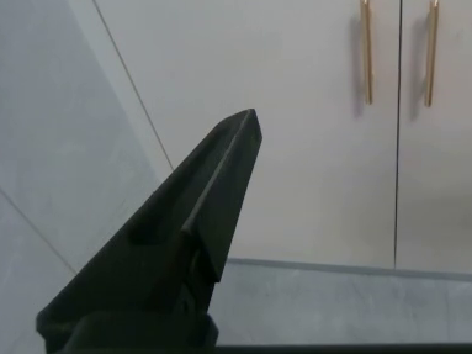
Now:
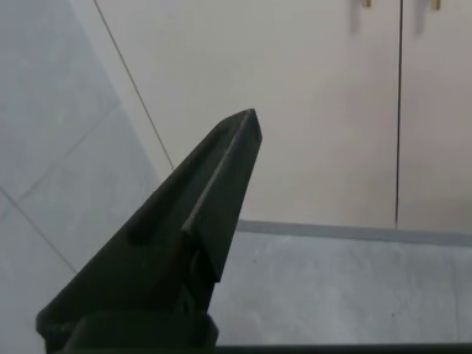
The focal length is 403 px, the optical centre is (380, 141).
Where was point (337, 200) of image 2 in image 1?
[341, 244]
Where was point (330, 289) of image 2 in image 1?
[335, 320]
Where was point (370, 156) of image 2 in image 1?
[371, 209]
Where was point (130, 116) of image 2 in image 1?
[157, 175]
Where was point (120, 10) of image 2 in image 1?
[153, 94]
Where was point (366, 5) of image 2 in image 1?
[368, 102]
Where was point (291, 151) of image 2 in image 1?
[301, 205]
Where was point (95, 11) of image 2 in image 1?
[131, 95]
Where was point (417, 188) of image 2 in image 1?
[413, 235]
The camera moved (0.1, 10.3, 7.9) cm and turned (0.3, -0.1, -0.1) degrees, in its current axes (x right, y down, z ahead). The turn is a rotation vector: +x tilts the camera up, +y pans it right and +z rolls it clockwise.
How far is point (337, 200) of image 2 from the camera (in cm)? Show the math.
In image 1: (341, 244)
Lens distortion: small
Corrected for the turn = (341, 244) rotated by (-0.3, 0.1, 0.1) degrees = (341, 246)
Shift in y = 246 - 200 = 46 px
Pixels from centre = 246 - 141 = 105 px
Depth = (focal length · move down - pixels from centre · move ahead) / shift = (403 · 10.3 - 105 · 7.9) / 46 = (4150.9 - 829.5) / 46 = 3321.4 / 46 = 72.2 cm
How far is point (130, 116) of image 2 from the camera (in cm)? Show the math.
In image 1: (157, 175)
Lens distortion: small
Corrected for the turn = (157, 175) rotated by (-0.3, 0.1, 0.1) degrees = (158, 177)
Shift in y = 177 - 116 = 61 px
Pixels from centre = 177 - 141 = 36 px
Depth = (focal length · move down - pixels from centre · move ahead) / shift = (403 · 10.3 - 36 · 7.9) / 61 = (4150.9 - 284.4) / 61 = 3866.5 / 61 = 63.4 cm
